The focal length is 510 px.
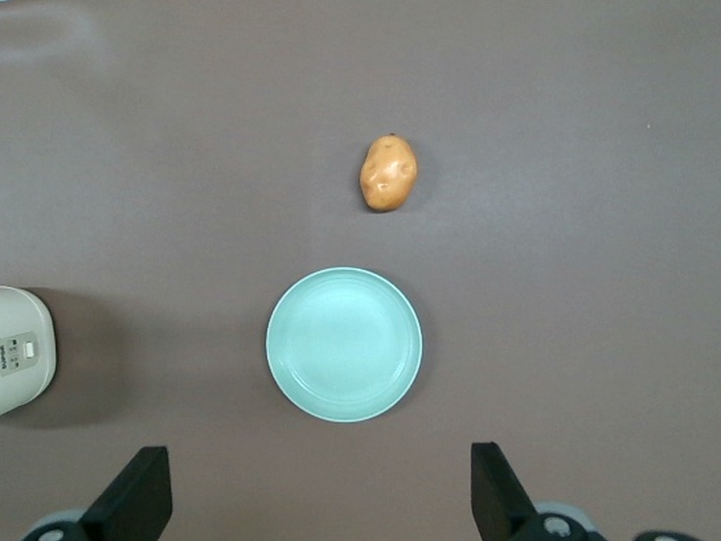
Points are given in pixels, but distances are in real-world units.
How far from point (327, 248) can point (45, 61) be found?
45.8 cm

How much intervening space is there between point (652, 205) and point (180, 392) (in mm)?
664

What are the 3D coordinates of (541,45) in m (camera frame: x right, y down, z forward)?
(0.231, -0.287, 0.644)

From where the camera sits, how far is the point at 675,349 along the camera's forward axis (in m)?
0.652

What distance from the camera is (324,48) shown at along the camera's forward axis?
65.7 centimetres

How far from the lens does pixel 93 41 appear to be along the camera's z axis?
0.671 m

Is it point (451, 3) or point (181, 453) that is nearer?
point (451, 3)

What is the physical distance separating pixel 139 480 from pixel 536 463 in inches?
25.50

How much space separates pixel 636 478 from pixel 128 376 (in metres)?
0.685

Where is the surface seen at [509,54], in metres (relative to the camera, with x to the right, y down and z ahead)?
(0.191, -0.276, 0.646)

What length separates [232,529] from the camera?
2.262ft

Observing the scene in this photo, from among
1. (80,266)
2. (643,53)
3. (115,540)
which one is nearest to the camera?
(115,540)

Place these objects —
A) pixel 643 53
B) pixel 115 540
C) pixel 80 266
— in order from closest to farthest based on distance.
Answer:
pixel 115 540 < pixel 643 53 < pixel 80 266

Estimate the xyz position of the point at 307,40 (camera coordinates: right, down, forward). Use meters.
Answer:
(-0.069, -0.300, 0.657)

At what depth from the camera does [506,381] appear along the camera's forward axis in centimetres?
66.4

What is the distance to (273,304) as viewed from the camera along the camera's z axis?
67.4 cm

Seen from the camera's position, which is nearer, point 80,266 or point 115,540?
point 115,540

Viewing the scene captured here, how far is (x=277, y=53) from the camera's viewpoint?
0.660 m

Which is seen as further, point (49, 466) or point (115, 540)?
point (49, 466)

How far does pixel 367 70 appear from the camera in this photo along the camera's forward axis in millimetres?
656

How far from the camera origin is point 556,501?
66.7 cm

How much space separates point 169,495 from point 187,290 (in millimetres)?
569

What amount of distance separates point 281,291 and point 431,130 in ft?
0.943
